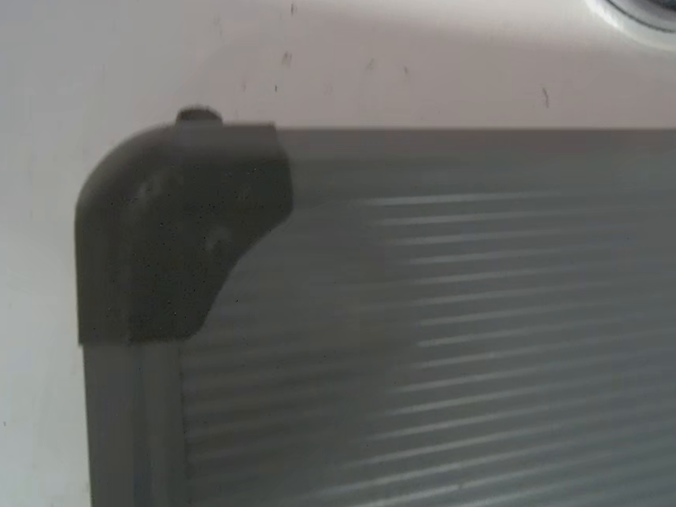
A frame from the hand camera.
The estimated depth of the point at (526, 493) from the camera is 158 mm.
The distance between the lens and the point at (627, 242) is 171 mm.
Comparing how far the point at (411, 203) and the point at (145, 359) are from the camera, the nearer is the point at (145, 359).
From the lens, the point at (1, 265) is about 200 mm away.
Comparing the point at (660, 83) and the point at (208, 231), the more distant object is the point at (660, 83).
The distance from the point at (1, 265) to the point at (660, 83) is 344 mm.
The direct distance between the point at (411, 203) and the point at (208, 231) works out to 58 mm.
